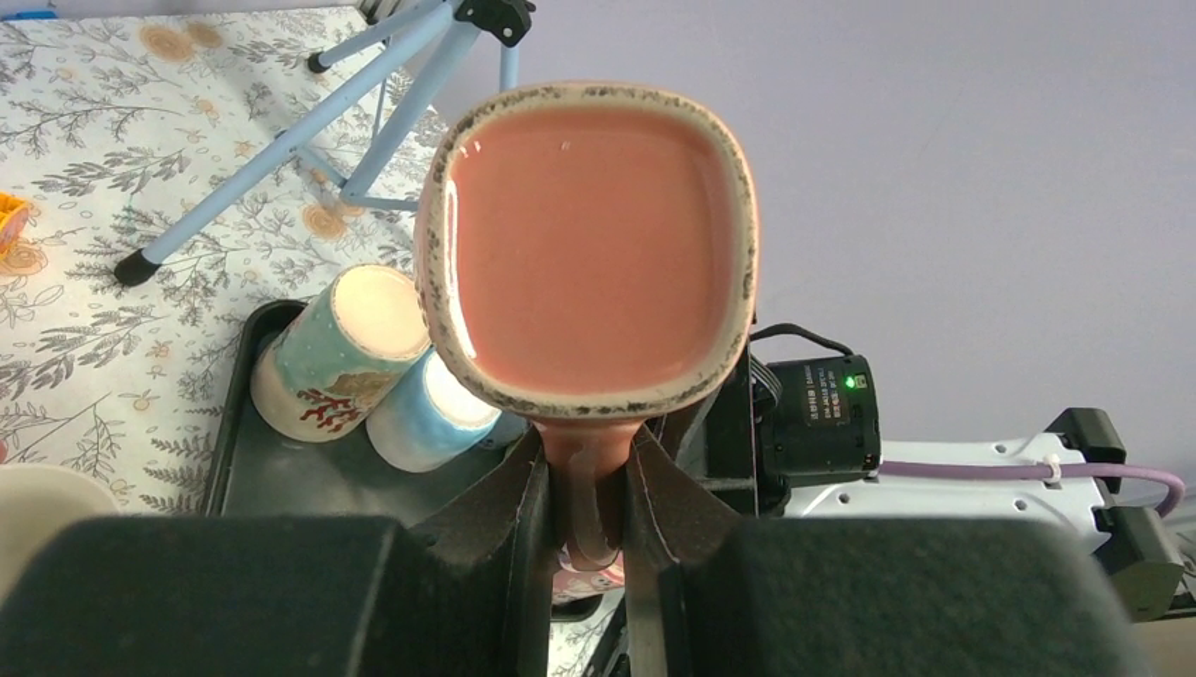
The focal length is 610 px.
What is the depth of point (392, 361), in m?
0.395
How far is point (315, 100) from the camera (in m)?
0.626
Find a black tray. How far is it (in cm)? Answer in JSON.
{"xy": [279, 476], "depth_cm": 44.5}
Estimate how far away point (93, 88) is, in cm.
47.8
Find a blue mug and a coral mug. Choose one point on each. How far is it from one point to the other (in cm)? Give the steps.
Blue mug: pixel (429, 422), depth: about 46.0 cm
Coral mug: pixel (587, 229), depth: about 8.8 cm
Offset across the image: about 14.9 cm
Depth offset = 46.0 - 8.8 = 37.2 cm
Straight-line distance = sqrt(offset across the image^2 + depth offset^2) = sqrt(14.9^2 + 37.2^2) = 40.1 cm
